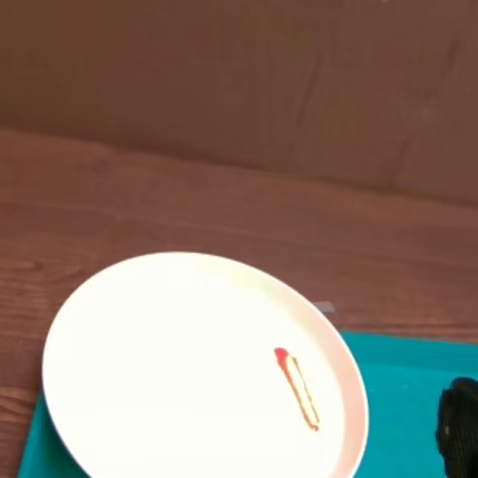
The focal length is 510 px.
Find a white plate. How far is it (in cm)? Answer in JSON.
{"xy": [185, 419], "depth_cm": 27.9}
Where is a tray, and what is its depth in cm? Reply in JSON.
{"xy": [408, 367], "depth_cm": 36.1}
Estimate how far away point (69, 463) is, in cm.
24.7
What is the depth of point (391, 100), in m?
0.579
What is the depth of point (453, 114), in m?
0.591
